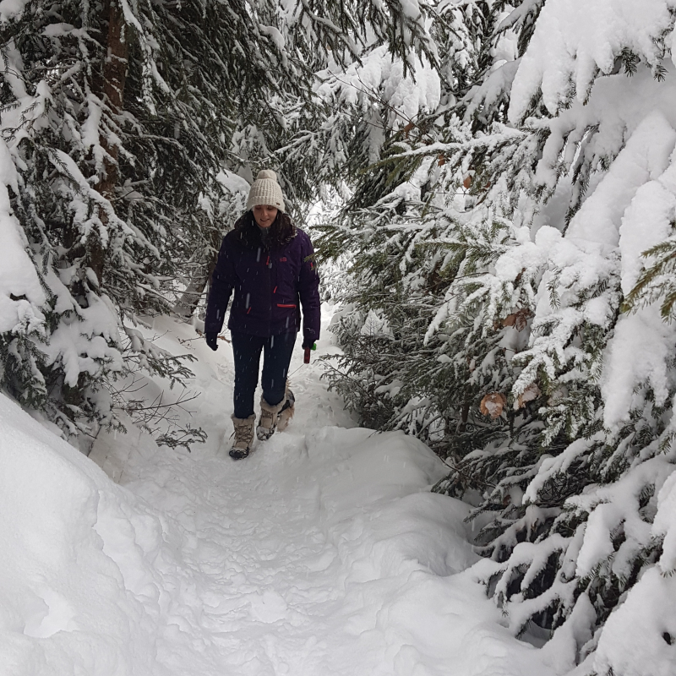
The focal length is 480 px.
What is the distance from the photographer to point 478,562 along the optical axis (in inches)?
106

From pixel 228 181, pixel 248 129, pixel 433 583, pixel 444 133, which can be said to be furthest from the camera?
pixel 248 129

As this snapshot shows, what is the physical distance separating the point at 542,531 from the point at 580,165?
6.42 feet

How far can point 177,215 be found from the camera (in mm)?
5008

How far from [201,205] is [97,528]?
4193 millimetres

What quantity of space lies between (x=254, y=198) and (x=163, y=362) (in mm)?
1745

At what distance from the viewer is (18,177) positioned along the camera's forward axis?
8.98 ft

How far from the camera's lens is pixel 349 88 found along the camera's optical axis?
22.7 feet

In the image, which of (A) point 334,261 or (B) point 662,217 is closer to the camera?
(B) point 662,217

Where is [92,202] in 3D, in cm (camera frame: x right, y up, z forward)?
(-170, 94, 336)

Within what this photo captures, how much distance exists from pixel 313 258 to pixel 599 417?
1.73 meters

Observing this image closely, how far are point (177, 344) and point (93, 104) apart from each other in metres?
5.70

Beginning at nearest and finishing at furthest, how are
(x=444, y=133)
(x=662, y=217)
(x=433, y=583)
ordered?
(x=662, y=217)
(x=433, y=583)
(x=444, y=133)

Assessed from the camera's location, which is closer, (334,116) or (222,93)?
(222,93)

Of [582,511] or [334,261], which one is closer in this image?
[582,511]

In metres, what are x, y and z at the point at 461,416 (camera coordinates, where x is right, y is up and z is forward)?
(1.03, -0.65, 4.02)

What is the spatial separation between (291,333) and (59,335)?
7.60ft

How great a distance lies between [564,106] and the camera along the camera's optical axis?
6.49 ft

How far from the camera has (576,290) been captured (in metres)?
1.79

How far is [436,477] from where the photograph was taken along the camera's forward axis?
4176mm

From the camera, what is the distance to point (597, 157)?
2191mm

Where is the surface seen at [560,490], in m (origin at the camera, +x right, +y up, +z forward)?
(1.31, -0.90, 2.85)

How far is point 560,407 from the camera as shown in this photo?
1.88 metres
